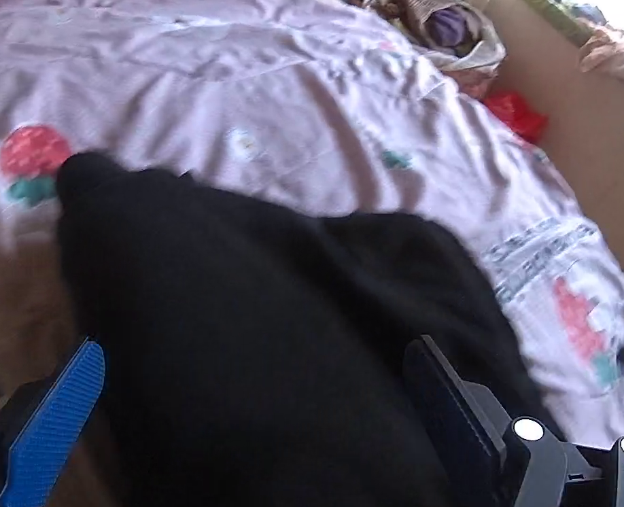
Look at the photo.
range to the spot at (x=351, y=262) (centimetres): 18.8
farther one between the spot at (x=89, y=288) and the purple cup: no purple cup in this image
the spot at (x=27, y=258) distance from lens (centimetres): 17.6
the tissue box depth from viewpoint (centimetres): no tissue box in view
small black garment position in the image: (x=272, y=358)
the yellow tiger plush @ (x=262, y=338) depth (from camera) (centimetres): not found
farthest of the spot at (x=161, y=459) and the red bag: red bag
